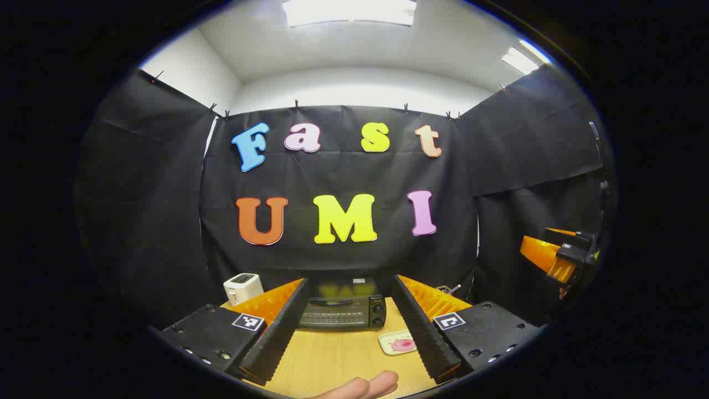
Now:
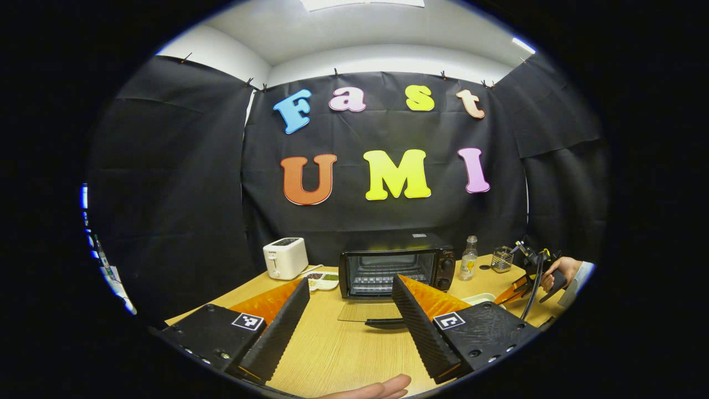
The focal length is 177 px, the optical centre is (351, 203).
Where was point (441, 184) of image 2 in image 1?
[387, 228]
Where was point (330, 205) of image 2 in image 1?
[281, 246]
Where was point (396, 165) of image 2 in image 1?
[345, 210]
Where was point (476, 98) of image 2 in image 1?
[436, 135]
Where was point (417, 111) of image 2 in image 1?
[371, 152]
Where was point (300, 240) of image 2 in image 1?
[256, 277]
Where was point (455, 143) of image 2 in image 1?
[406, 186]
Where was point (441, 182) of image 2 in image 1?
[387, 226]
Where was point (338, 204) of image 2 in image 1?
[289, 245]
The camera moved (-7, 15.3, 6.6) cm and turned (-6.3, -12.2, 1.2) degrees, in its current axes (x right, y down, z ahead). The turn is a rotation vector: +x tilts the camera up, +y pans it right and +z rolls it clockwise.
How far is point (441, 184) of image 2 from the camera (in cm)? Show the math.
Same point in image 1: (387, 228)
Lens distortion: too large to triangulate
Depth ≈ 80.9 cm
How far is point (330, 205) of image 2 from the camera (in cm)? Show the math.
Same point in image 1: (281, 246)
Lens distortion: too large to triangulate
Depth ≈ 87.3 cm
